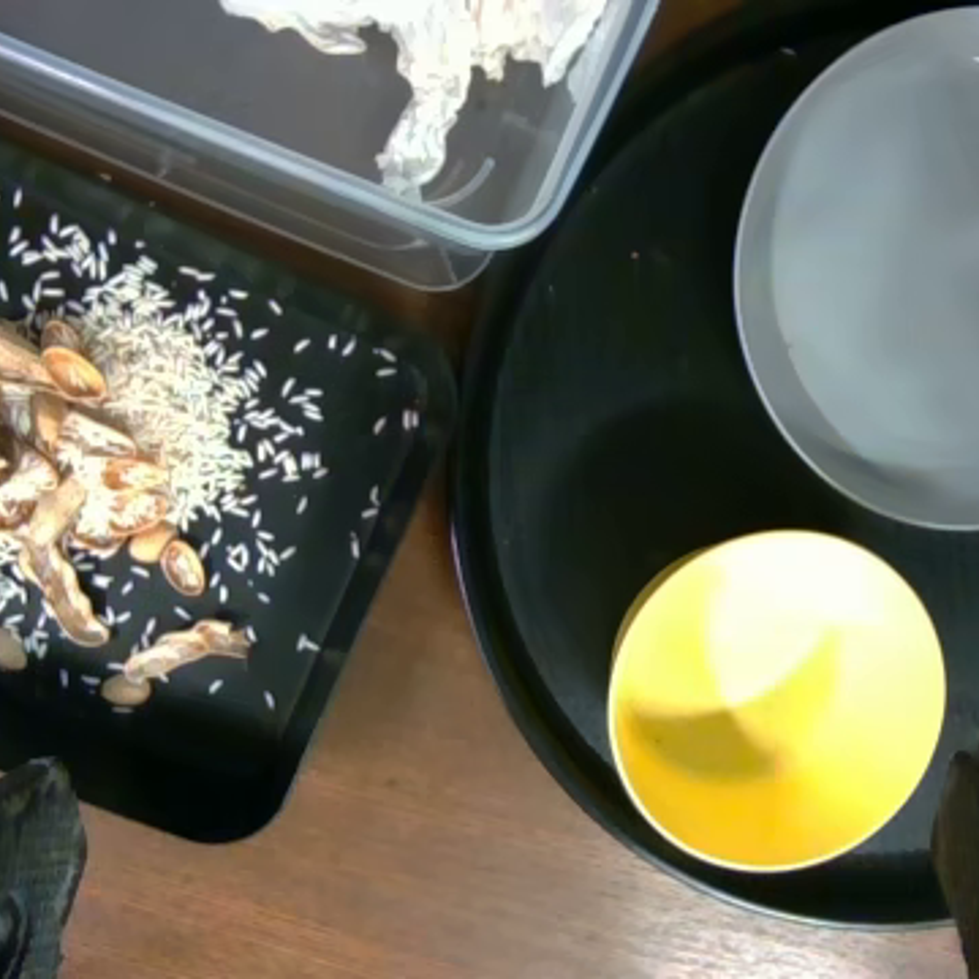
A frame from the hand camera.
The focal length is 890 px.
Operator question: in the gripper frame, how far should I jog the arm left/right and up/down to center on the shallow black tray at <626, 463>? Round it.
Right: 4 cm, down: 7 cm.

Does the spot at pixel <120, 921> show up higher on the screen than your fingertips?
No.

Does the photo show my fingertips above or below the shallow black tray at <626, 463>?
Below.

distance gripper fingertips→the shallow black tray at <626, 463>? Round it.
About 25 cm.

